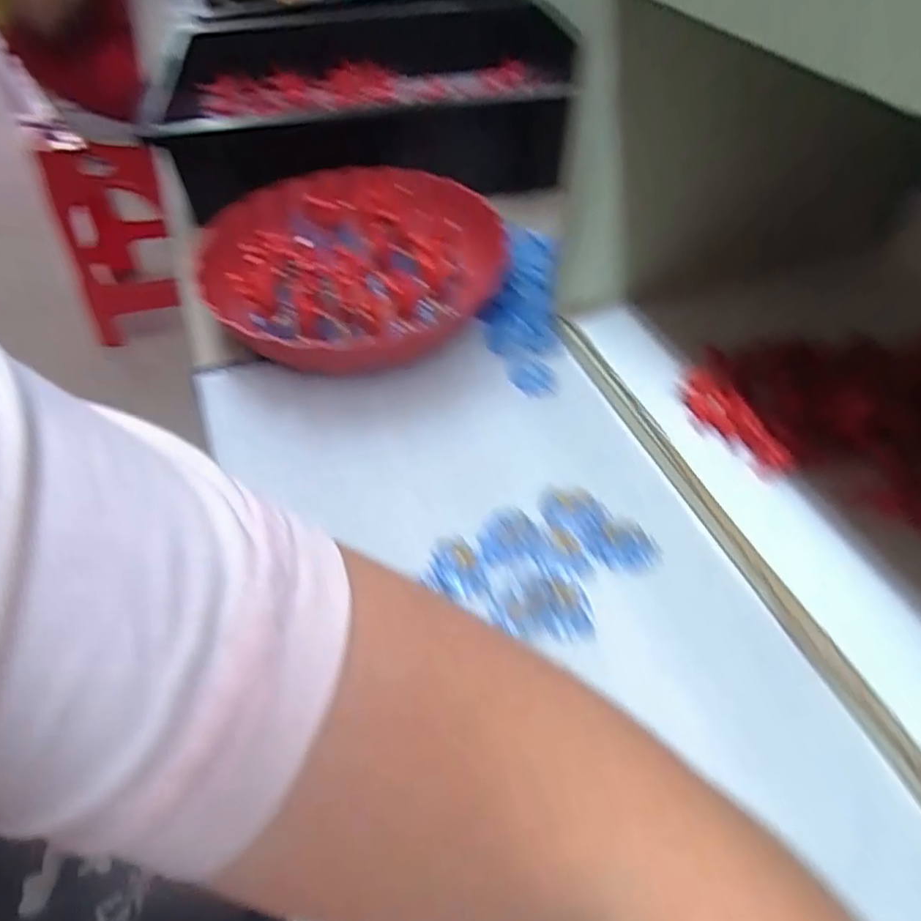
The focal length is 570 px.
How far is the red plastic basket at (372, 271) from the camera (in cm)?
48.5
